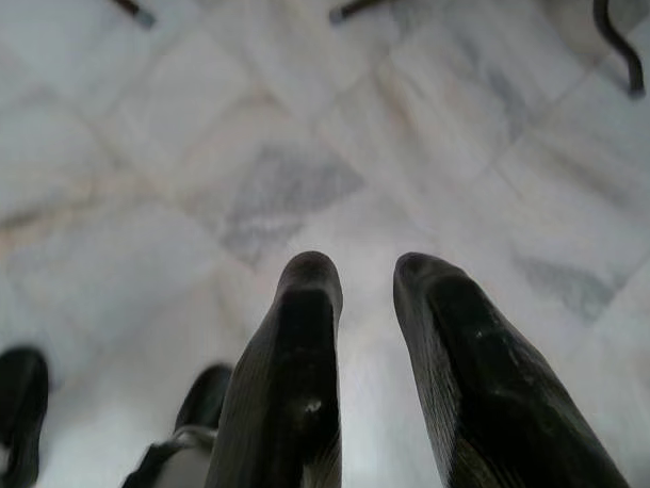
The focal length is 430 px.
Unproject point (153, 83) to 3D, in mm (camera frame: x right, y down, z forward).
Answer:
(-297, -278, 740)

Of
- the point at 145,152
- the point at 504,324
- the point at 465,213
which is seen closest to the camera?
the point at 504,324

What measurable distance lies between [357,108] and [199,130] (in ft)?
0.94

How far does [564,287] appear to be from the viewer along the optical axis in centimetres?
79.2

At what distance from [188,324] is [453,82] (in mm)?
666

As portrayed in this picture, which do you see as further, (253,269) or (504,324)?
(253,269)

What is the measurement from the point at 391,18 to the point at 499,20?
23.1 cm

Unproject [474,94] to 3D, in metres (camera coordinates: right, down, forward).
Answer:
(0.296, -0.296, 0.848)

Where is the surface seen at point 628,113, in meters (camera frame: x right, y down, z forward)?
(0.635, -0.273, 0.899)

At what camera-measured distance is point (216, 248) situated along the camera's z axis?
2.252ft

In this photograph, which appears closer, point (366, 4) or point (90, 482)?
point (90, 482)

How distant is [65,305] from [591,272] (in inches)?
35.77

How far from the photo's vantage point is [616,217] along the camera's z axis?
2.807 ft

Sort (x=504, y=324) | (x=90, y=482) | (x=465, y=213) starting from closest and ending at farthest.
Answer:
(x=504, y=324), (x=90, y=482), (x=465, y=213)

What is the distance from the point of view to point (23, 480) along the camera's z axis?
56.0 cm

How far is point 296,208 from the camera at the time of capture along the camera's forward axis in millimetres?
721

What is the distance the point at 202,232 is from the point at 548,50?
2.596ft

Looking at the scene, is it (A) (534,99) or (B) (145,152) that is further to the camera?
(A) (534,99)

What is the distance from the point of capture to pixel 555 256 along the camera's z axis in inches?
31.77

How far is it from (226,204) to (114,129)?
0.22 meters

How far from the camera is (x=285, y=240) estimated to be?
70.7 centimetres

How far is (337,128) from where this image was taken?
769mm

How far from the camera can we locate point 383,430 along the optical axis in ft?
2.18
